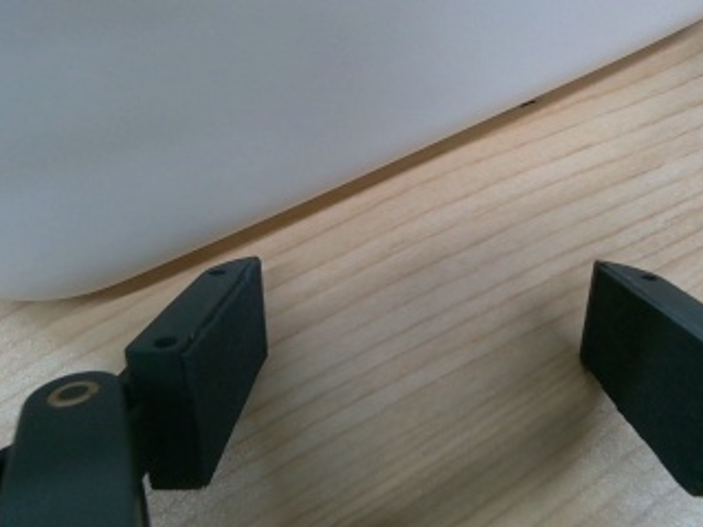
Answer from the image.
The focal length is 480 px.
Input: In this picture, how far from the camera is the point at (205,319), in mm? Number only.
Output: 72
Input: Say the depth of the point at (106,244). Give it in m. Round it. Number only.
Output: 0.10
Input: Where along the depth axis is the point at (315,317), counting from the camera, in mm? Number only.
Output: 109
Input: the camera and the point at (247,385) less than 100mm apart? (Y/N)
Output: Y
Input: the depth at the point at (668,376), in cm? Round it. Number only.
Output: 6
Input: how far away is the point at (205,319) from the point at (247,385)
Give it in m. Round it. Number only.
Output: 0.02
